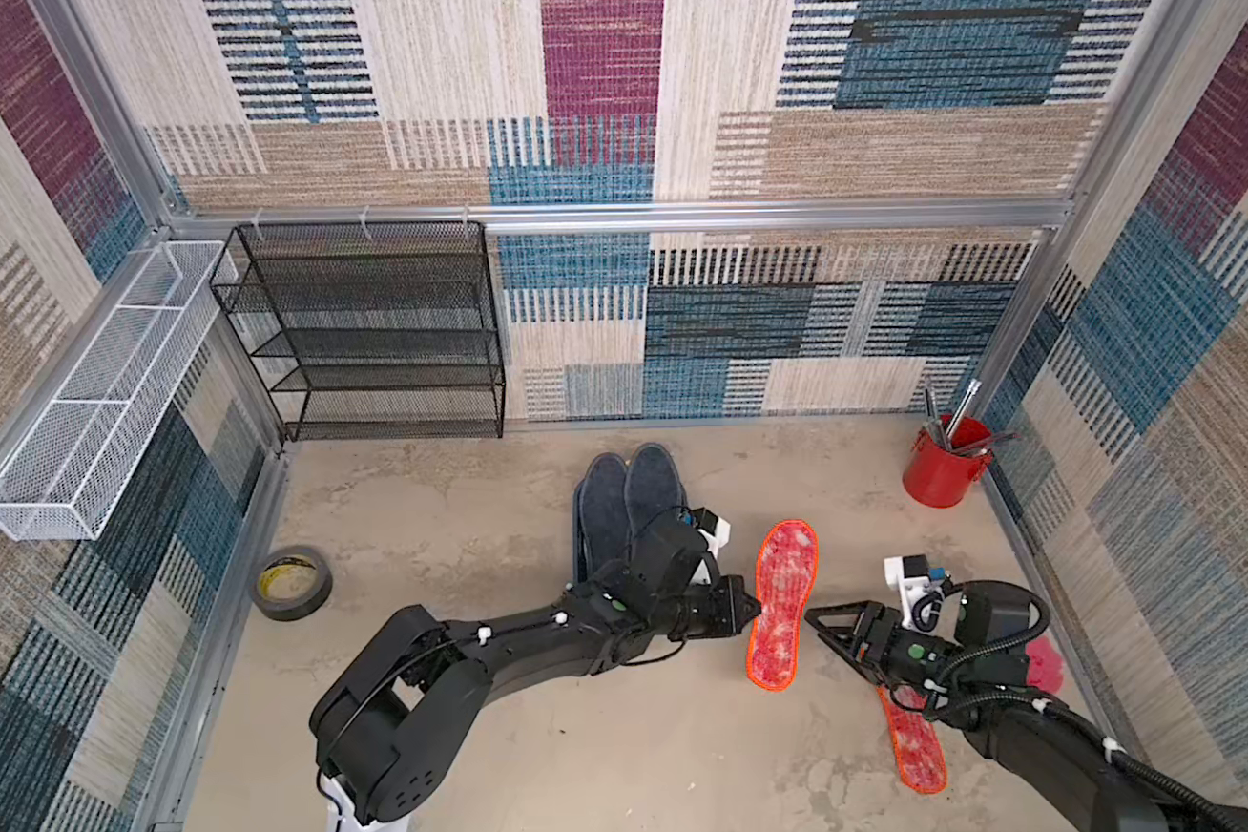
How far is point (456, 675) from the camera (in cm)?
50.5
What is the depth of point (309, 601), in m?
1.001
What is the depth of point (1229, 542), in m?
0.758
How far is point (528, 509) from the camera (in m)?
1.128
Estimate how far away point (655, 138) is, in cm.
89.7
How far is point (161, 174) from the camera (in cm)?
91.3
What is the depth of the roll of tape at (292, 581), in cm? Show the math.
True size ~ 12.1 cm
Edge pixels: (249, 581), (334, 581)
Size in the image = 334 - 249 = 85 px
Focal length ~ 720 px
Depth = focal length * true size / size in the image = 720 * 12.1 / 85 = 102.5 cm
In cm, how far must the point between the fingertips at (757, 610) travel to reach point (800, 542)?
12.2
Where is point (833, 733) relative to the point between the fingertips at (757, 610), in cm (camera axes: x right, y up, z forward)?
9.9, -15.5, 1.9
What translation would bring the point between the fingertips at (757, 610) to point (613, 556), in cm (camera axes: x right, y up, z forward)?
-17.0, 5.2, 14.5
